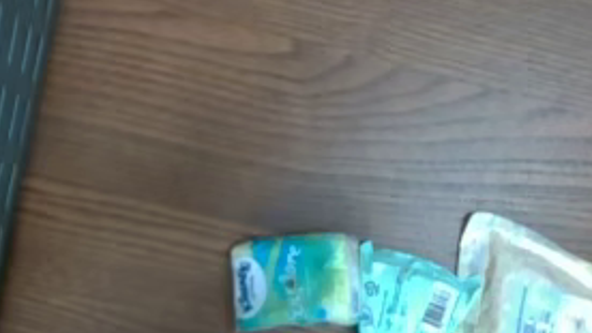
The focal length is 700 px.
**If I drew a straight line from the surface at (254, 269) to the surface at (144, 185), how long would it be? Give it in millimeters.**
91 millimetres.

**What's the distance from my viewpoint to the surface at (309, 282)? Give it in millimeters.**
419 millimetres.

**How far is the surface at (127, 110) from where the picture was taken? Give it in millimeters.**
459 millimetres.

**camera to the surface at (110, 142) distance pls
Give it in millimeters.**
458 millimetres.

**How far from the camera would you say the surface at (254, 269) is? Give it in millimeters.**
424 millimetres.

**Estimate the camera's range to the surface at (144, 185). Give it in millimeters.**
456 millimetres.

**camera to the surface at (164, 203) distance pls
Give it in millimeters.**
454 millimetres.

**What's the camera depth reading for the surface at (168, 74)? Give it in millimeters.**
460 millimetres.

